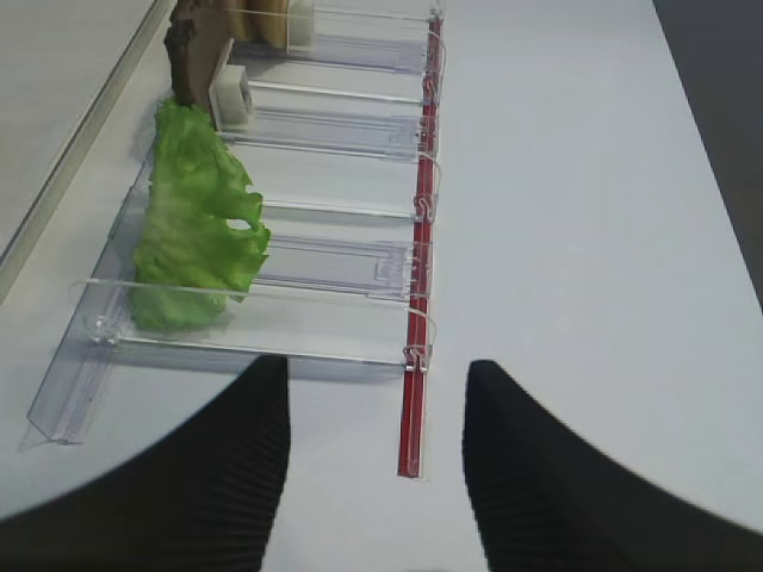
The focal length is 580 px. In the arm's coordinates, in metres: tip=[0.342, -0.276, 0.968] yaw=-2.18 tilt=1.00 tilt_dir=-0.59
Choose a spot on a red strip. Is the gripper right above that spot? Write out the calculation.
Red strip: at (411, 423)
Where the gripper would land: (391, 545)
Gap right in the image ≈ 0.011 m
Gap up in the image ≈ 0.056 m
Image right, in the arm's axes = (cos(yaw), sin(yaw)) = (cos(-2.18), sin(-2.18)) = (-0.572, -0.820)
Image up, in the arm's axes = (-sin(yaw), cos(yaw)) = (0.820, -0.572)
Move = gap right * image right + gap up * image up = 0.011 * (-0.572, -0.820) + 0.056 * (0.820, -0.572) = (0.040, -0.041) m
Target = tip + move = (0.342, -0.276) + (0.040, -0.041) = (0.382, -0.317) m
Distance to move = sqrt(0.040^2 + (-0.041)^2) = 0.057 m
Lined up (within 0.02 m)? 0.057 >= 0.02, so no
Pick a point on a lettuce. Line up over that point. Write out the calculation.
Lettuce: at (188, 247)
Where the gripper would land: (391, 545)
Gap right in the image ≈ -0.101 m
Gap up in the image ≈ 0.129 m
Image right, in the arm's axes = (cos(yaw), sin(yaw)) = (cos(-2.18), sin(-2.18)) = (-0.572, -0.820)
Image up, in the arm's axes = (-sin(yaw), cos(yaw)) = (0.820, -0.572)
Move = gap right * image right + gap up * image up = -0.101 * (-0.572, -0.820) + 0.129 * (0.820, -0.572) = (0.164, 0.009) m
Target = tip + move = (0.342, -0.276) + (0.164, 0.009) = (0.506, -0.267) m
Distance to move = sqrt(0.164^2 + 0.009^2) = 0.164 m
Lined up before the move (within 0.02 m)? 0.164 >= 0.02, so no
